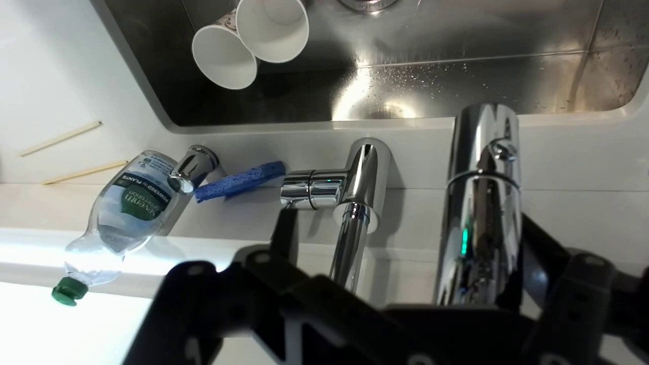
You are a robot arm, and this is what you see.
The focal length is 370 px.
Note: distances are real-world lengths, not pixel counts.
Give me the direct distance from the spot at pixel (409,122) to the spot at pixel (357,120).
approx. 6.5 cm
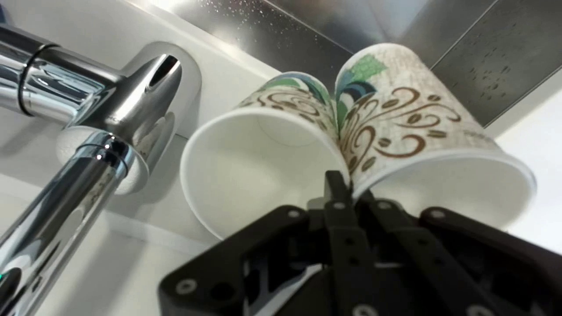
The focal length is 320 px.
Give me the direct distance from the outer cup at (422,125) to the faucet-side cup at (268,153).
approx. 10.4 cm
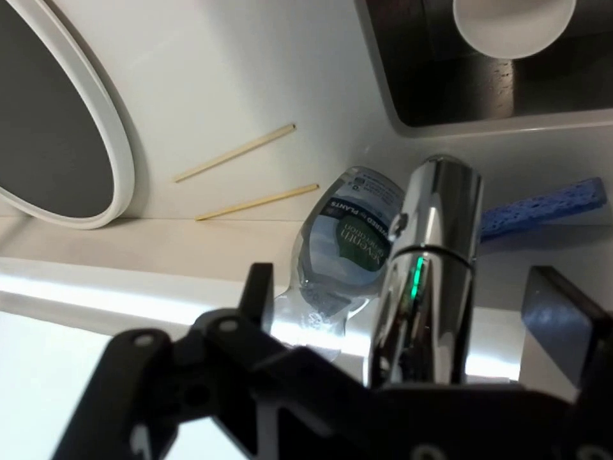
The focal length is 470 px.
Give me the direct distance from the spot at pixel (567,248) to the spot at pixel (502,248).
approx. 5.0 cm
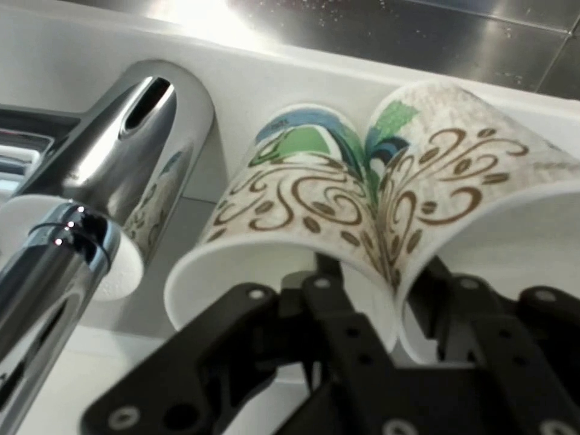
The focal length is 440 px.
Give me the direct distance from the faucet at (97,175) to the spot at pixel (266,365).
approx. 9.5 cm
